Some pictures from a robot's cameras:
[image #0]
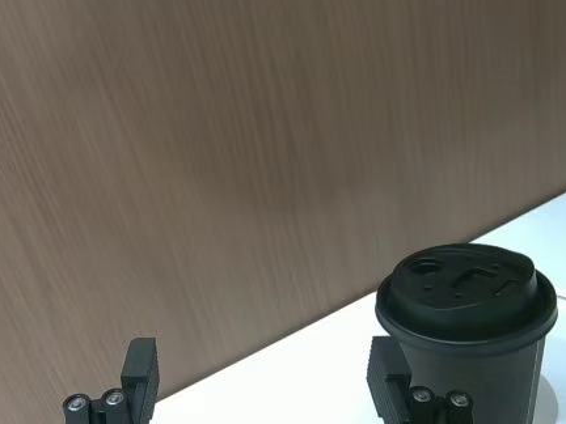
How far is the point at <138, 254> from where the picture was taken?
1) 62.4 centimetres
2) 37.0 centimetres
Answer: 2
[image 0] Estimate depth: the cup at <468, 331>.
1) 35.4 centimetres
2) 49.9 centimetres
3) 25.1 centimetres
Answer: 3
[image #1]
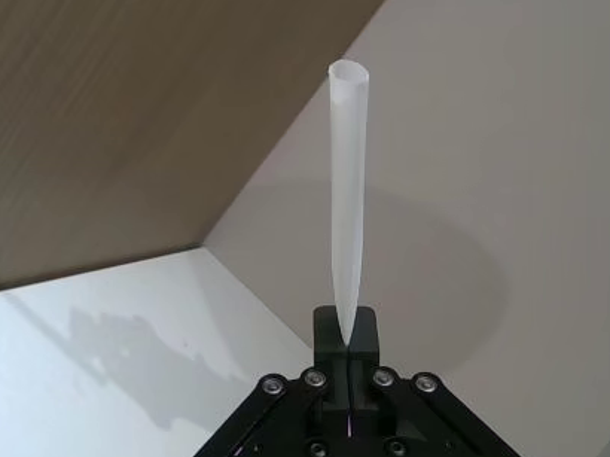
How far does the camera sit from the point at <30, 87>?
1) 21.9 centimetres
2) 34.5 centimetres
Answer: 2
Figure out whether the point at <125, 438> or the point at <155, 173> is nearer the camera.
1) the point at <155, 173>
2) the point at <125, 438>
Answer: 2
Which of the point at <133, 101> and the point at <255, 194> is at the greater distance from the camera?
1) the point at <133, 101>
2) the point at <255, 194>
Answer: 2
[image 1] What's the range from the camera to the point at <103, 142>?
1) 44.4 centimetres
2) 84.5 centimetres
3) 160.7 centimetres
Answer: 1
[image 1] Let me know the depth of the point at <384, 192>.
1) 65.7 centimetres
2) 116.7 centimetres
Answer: 1
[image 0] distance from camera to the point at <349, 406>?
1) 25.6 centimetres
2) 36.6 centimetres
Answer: 2
